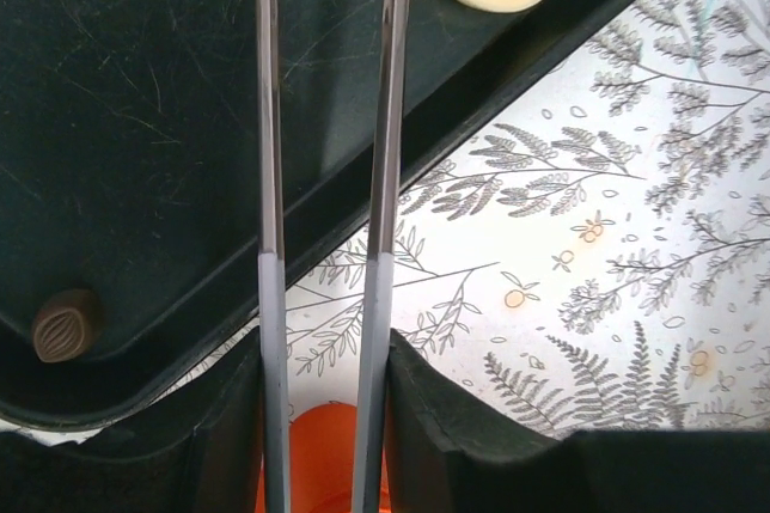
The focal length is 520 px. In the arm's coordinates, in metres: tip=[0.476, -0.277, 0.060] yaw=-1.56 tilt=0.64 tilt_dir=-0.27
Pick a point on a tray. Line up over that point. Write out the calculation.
Tray: pixel (4, 122)
Going straight down, the gripper lands at: (301, 285)
Offset right in the image ≈ -0.094 m
Offset up in the image ≈ 0.060 m
Image right, in the arm's axes = (cos(yaw), sin(yaw)) = (cos(-1.56), sin(-1.56)) = (0.011, -1.000)
Image up, in the arm's axes = (-sin(yaw), cos(yaw)) = (1.000, 0.011)
Move = offset right · image right + offset up · image up = -0.094 · (0.011, -1.000) + 0.060 · (1.000, 0.011) = (0.059, 0.095) m
New position = tip + move = (0.476, -0.277) + (0.059, 0.095) = (0.535, -0.182) m
Distance to move = √(0.059² + 0.095²) = 0.112 m
Lined up already (within 0.02 m)? 0.112 ≥ 0.02, so no
